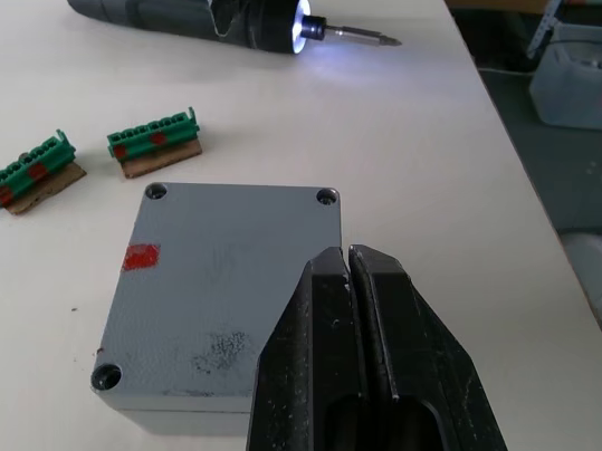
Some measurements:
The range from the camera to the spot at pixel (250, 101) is 0.277 m.
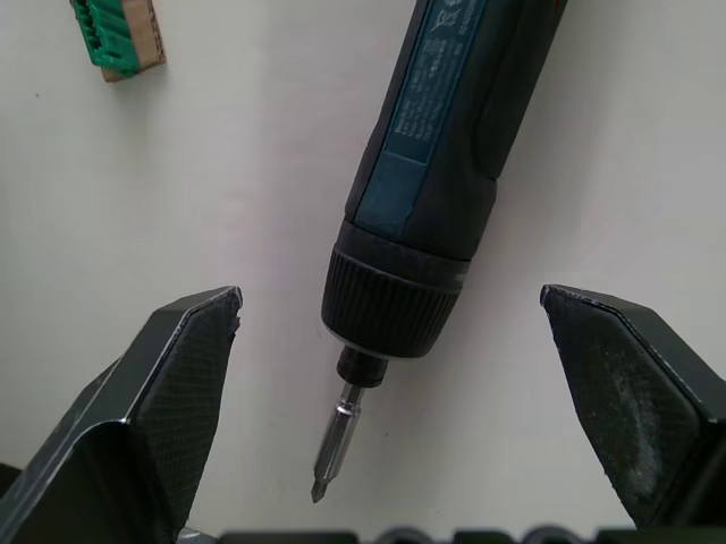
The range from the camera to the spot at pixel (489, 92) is 0.100 m.
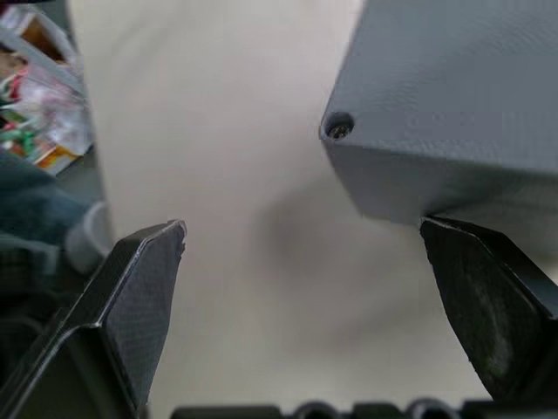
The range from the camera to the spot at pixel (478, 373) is 0.074 m.
